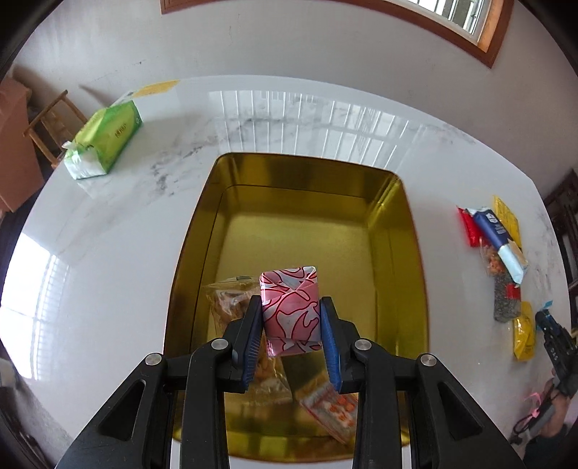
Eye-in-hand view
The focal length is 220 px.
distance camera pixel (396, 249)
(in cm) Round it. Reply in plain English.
Close to 19 cm.
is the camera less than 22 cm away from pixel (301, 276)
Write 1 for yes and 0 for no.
1
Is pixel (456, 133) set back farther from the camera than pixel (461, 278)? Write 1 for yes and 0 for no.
1
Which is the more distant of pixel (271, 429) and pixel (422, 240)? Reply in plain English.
My answer is pixel (422, 240).
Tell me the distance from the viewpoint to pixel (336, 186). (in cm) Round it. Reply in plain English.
Its depth is about 22 cm.
